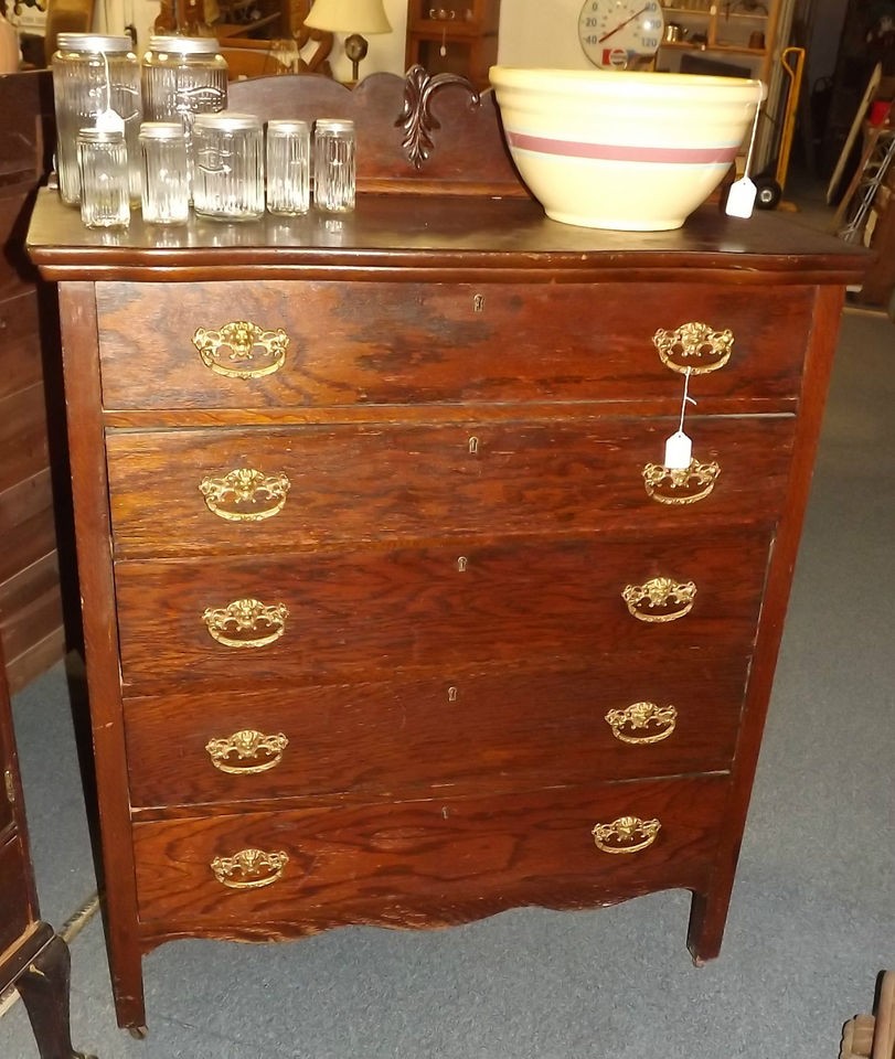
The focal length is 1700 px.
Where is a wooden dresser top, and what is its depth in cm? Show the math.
Position in the image: (438, 248)
Endpoints: (28, 242), (869, 255)
Size in pixels = sqrt((869 - 28)**2 + (255 - 242)**2) = 841 px
Actual size ~ 89.7 cm
Distance = focal length * actual size / size in pixels = 1700 * 89.7 / 841 = 181.3 cm
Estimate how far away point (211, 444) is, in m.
1.808
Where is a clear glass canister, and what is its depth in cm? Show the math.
Position in the image: (94, 102)
Endpoints: (76, 203), (96, 35)
Size in pixels = sqrt((96 - 76)**2 + (203 - 35)**2) = 169 px
Actual size ~ 18.7 cm
Distance = focal length * actual size / size in pixels = 1700 * 18.7 / 169 = 188.1 cm
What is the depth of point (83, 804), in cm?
252.9
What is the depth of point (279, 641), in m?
1.933
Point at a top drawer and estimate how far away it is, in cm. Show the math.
Position in the image: (438, 342)
Endpoints: (102, 348), (802, 342)
Size in pixels = sqrt((802 - 102)**2 + (348 - 342)**2) = 700 px
Actual size ~ 74.9 cm
Distance = focal length * actual size / size in pixels = 1700 * 74.9 / 700 = 181.9 cm
